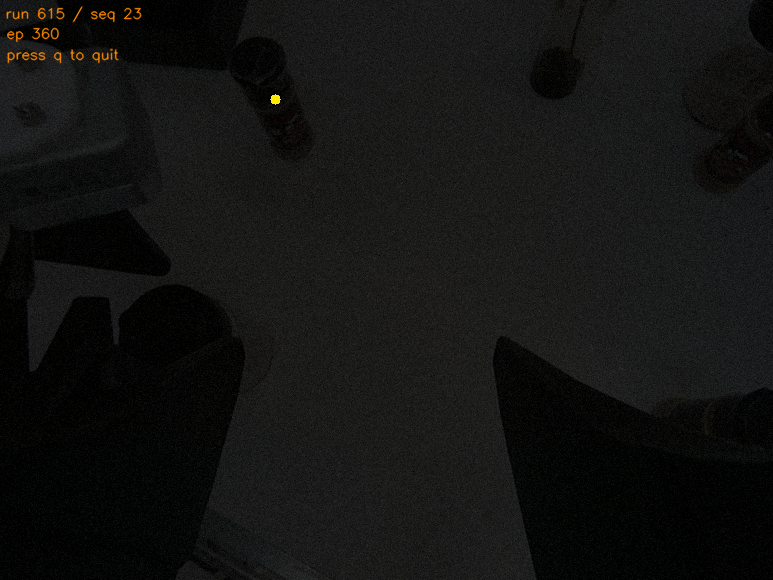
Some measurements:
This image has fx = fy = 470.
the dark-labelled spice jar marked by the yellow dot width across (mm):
36
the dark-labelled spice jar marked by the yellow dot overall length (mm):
106
